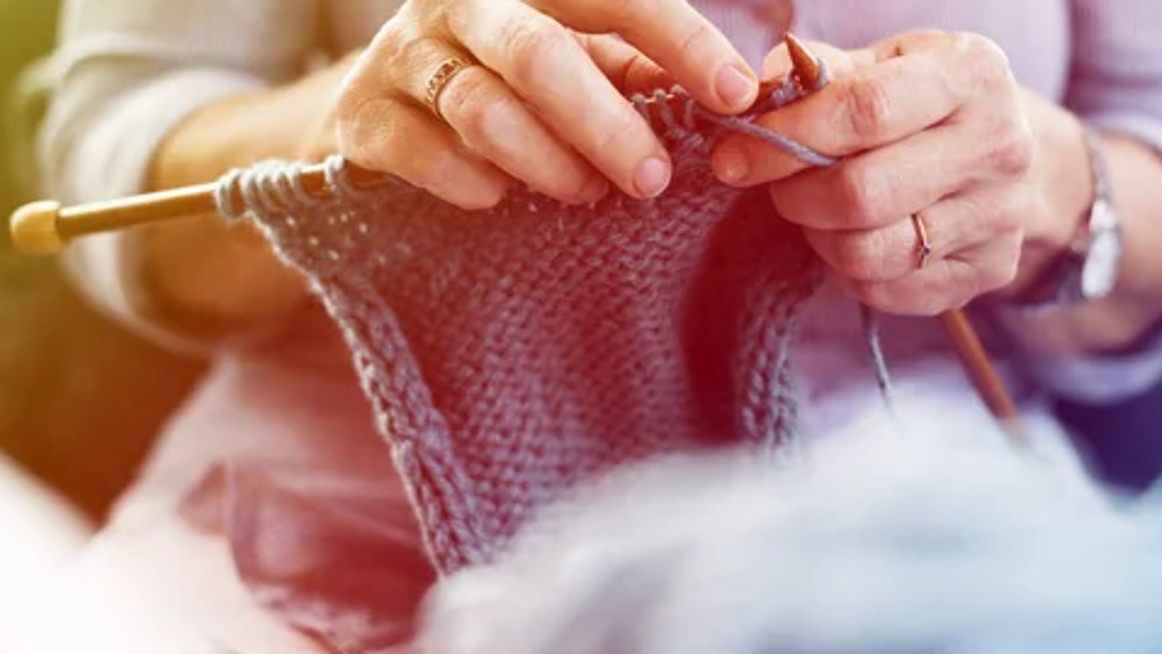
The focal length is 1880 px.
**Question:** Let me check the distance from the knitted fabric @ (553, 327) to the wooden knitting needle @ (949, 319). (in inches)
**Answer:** about 5.2 inches

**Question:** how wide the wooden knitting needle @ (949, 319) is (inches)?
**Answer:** about 0.3 inches

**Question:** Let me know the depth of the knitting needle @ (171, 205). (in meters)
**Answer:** about 0.550 meters

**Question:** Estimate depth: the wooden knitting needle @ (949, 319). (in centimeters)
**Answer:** about 62.4 centimeters

